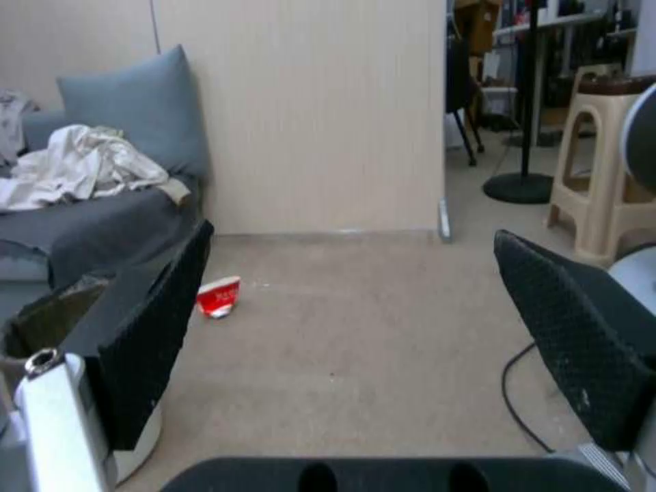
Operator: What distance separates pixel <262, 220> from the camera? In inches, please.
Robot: 64.5 in.
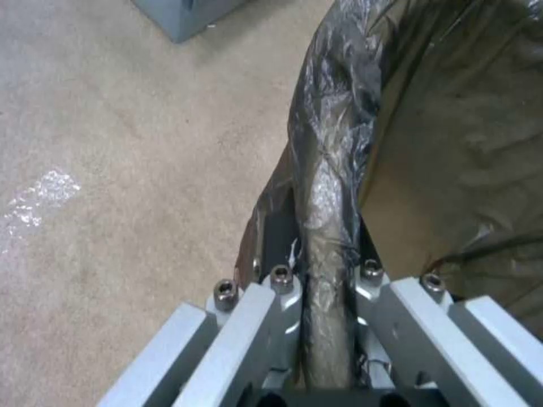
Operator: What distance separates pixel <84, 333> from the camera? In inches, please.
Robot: 13.3 in.
